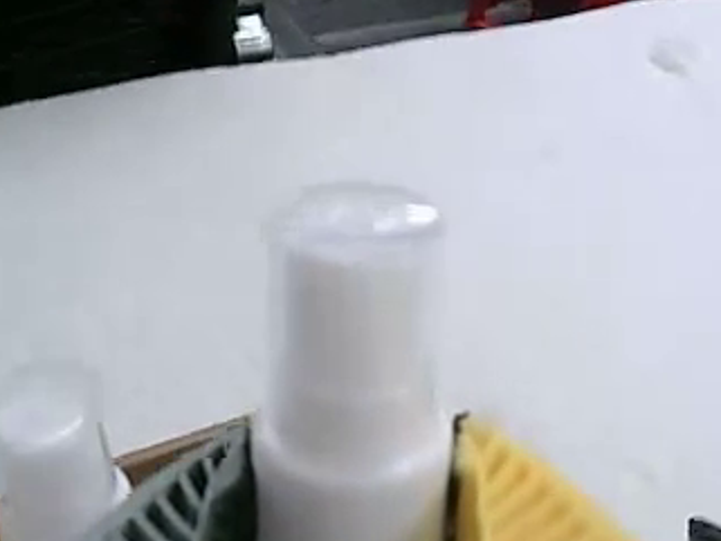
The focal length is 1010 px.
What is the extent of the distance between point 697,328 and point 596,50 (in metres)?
0.20

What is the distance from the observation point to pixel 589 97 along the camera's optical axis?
0.50 metres

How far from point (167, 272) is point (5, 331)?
0.06 meters

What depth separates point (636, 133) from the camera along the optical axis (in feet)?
1.59

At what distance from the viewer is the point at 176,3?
64.6 cm

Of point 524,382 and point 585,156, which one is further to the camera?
point 585,156

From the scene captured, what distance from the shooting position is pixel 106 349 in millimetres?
361

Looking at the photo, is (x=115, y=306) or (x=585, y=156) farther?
(x=585, y=156)

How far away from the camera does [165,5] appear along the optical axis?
0.64m

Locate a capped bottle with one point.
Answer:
(52, 454)

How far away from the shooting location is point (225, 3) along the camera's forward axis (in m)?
0.67

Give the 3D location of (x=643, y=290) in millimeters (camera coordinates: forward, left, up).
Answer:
(409, -115, -8)

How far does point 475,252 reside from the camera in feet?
1.35

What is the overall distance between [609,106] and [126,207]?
24.2cm

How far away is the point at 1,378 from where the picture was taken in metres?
0.35

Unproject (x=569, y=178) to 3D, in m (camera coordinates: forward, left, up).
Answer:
(0.454, -0.094, 0.041)

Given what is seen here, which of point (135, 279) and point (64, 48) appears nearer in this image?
point (135, 279)

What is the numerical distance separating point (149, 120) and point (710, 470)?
274 millimetres
